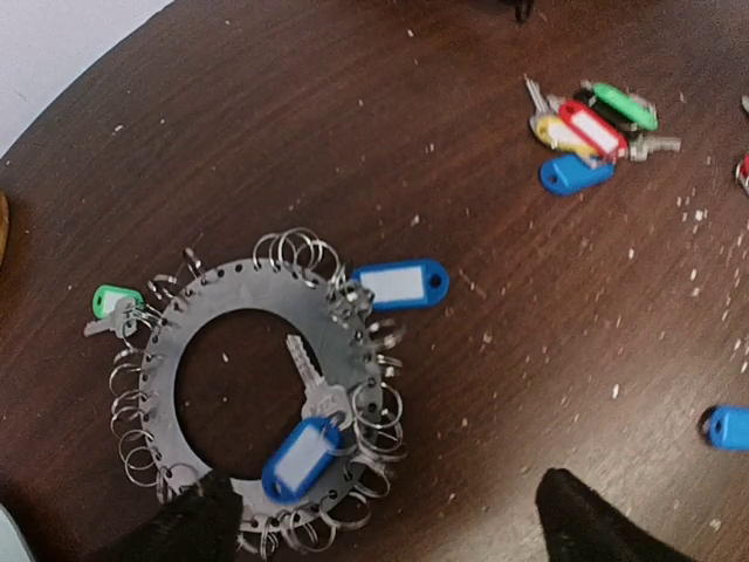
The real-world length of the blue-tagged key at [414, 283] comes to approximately 38 millimetres.
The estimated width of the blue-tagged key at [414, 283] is 22 millimetres.
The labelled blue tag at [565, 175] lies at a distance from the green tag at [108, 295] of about 284 millimetres.
